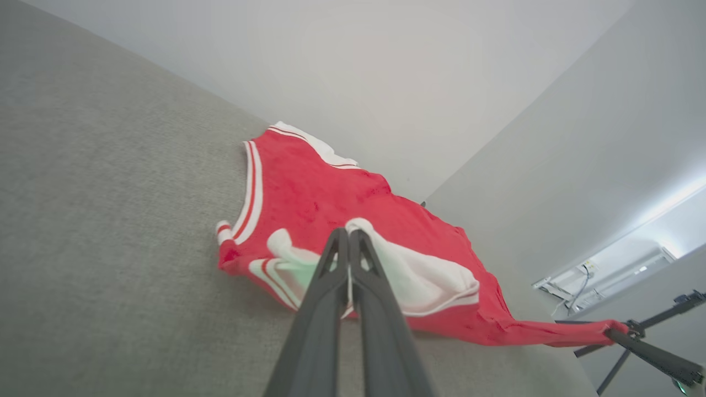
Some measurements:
Input: Estimate how far from the lens the spot at pixel (84,113) is. Answer in metres. Roughly is fine.
Output: 0.21
Input: Determine whether the spot at pixel (609,122) or the spot at pixel (246,156) is closer to the camera.
Output: spot at pixel (246,156)
Input: In this picture, how far from the camera is the spot at pixel (634,74)? Answer in metres. Roughly is fine.
Output: 0.60
Input: Say the depth of the spot at pixel (461,121). Answer in metres. Roughly is fine.
Output: 0.66
Input: Depth to the spot at pixel (287,51), please. Answer in metres. Roughly is fine.
Output: 0.53
Input: How far does the spot at pixel (283,81) lie from the point of view of this shot? Answer in metres. Roughly is fine.
Output: 0.57
Input: If you stretched a string from the spot at pixel (287,51) straight to the spot at pixel (283,81), how long would it be? Answer in metres. Roughly is fine.
Output: 0.06
